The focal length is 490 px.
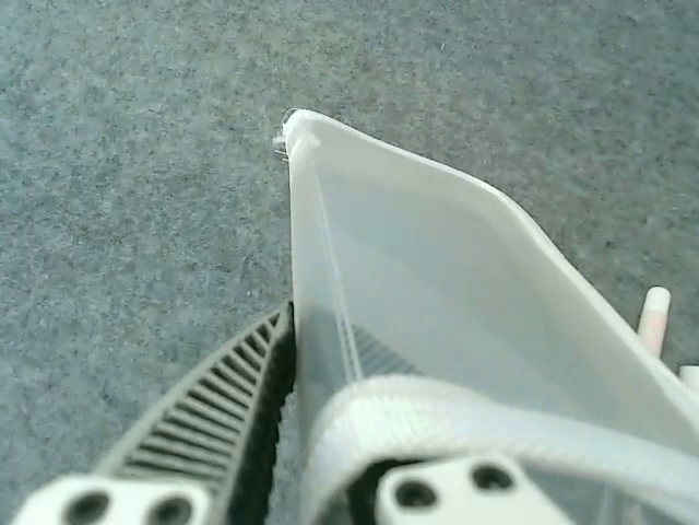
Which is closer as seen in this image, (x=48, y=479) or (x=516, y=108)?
(x=48, y=479)

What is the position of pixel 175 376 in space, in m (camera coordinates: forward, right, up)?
(0.226, -0.079, -0.050)

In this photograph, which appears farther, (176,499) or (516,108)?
(516,108)

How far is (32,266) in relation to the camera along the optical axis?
0.240 meters

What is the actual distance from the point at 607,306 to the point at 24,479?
0.933 feet

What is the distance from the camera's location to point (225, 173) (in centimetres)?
25.6

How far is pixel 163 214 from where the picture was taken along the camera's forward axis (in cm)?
24.9

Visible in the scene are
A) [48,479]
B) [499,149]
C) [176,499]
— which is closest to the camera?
[176,499]

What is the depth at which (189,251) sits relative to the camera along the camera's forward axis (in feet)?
0.801

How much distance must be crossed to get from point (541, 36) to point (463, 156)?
0.296ft

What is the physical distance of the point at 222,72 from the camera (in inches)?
10.67

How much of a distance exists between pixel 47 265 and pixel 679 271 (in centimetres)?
31.3

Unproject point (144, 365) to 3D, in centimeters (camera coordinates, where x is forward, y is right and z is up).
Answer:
(22.8, -9.4, -4.5)

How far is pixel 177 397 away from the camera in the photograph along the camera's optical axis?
9.9 centimetres

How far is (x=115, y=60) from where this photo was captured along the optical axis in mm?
271

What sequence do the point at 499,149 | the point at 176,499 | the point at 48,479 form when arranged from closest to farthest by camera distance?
the point at 176,499 → the point at 48,479 → the point at 499,149

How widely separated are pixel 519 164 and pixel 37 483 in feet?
0.912

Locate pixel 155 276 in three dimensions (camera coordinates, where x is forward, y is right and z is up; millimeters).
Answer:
(240, -93, -4)

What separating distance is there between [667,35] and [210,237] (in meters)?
0.285

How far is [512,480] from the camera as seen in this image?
0.237ft

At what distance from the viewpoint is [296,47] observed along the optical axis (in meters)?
0.278

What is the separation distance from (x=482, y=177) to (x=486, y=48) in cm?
8.0
